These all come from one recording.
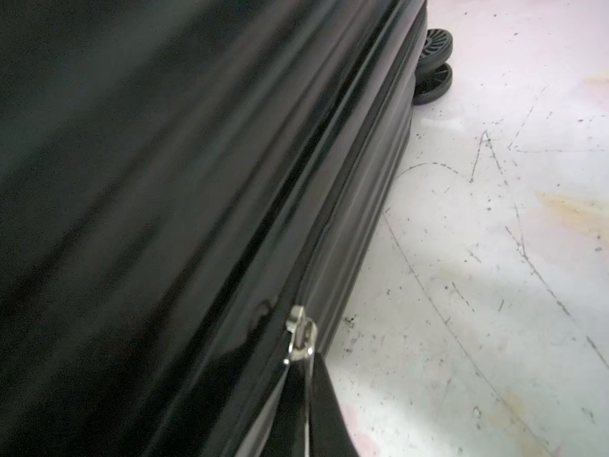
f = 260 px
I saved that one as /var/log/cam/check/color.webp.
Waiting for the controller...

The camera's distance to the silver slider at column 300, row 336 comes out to 0.088 meters.
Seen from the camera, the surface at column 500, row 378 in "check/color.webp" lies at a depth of 0.154 meters.
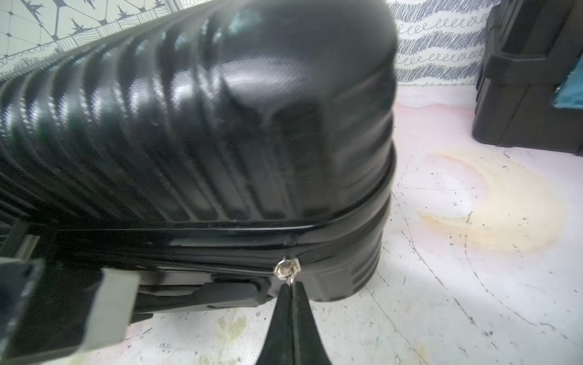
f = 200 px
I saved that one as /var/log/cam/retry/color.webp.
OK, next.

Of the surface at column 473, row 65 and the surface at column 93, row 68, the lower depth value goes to the surface at column 93, row 68.
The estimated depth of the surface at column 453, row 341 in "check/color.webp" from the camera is 0.170 meters.
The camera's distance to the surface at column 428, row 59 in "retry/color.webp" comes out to 0.410 meters.
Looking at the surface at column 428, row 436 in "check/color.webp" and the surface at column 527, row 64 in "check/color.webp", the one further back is the surface at column 527, row 64 in "check/color.webp".
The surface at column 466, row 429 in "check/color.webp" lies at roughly 0.151 meters from the camera.
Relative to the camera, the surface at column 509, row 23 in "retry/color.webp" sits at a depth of 0.220 meters.
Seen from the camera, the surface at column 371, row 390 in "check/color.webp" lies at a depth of 0.178 meters.
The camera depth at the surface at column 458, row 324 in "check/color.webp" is 0.173 meters.
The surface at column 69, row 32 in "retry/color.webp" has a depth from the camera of 0.492 meters.
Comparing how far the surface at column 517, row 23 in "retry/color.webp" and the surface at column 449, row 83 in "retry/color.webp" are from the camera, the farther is the surface at column 449, row 83 in "retry/color.webp".
